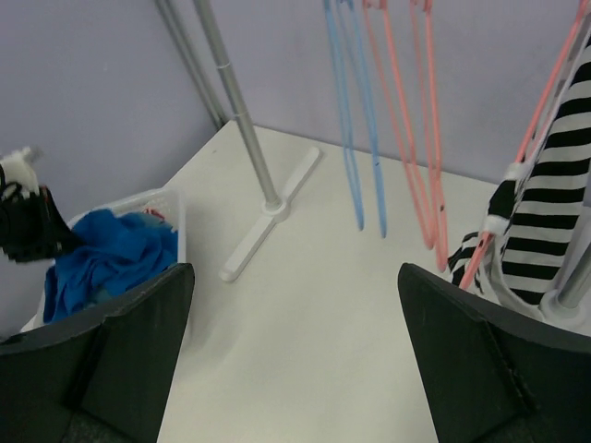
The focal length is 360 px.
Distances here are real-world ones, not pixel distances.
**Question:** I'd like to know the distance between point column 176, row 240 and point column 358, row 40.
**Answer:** 47.2 cm

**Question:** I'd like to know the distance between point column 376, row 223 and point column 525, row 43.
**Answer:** 35.9 cm

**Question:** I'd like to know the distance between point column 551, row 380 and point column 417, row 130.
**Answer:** 67.4 cm

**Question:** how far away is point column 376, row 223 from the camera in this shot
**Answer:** 69.4 cm

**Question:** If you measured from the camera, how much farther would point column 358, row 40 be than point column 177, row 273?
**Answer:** 46.8 cm

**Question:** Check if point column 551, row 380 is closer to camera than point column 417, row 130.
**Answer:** yes

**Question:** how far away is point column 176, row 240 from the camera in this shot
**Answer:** 66.4 cm

